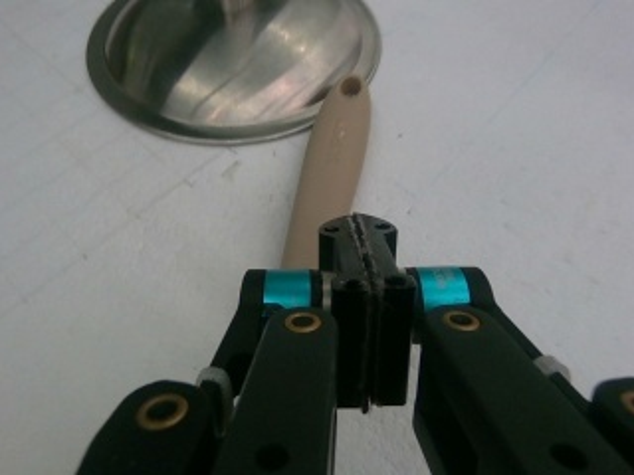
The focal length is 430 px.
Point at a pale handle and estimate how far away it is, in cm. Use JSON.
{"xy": [333, 159], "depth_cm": 17.1}
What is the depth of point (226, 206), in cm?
17.0
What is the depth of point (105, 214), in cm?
16.7
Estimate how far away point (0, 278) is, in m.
0.152
